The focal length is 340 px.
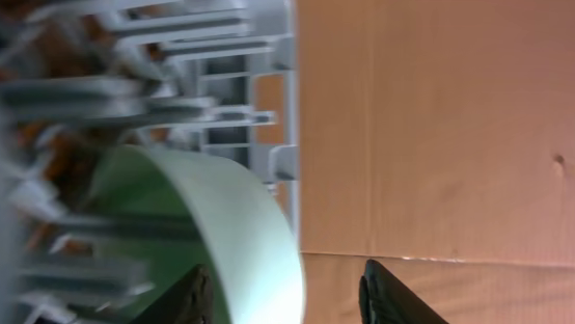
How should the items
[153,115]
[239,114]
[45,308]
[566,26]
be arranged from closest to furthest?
[45,308] → [153,115] → [239,114] → [566,26]

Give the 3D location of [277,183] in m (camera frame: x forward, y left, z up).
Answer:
(0.304, 0.009, -0.019)

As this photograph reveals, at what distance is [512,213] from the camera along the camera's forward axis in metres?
0.380

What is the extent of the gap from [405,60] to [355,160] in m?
0.126

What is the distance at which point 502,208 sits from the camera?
1.252 feet

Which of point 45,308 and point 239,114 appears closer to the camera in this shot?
point 45,308

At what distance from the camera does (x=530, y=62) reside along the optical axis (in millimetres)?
366

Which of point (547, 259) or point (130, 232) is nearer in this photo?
point (130, 232)

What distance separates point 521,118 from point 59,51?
0.423 metres

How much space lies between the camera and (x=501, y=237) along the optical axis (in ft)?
1.259

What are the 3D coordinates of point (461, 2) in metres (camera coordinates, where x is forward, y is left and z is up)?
(0.371, -0.189, 0.174)

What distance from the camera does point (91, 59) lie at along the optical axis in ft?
0.575

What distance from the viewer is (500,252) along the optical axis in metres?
0.385

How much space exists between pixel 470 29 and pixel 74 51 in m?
0.381

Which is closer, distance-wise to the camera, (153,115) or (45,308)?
(45,308)

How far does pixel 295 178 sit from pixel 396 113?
0.541 feet

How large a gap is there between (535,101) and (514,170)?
7.8 cm

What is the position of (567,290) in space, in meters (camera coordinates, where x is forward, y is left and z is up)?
(0.375, -0.310, -0.142)

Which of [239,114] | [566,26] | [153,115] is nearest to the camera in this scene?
[153,115]

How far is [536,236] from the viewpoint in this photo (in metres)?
0.378

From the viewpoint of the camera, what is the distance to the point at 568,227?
0.371 m

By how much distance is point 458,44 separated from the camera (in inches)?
14.79

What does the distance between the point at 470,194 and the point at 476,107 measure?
9.8 centimetres
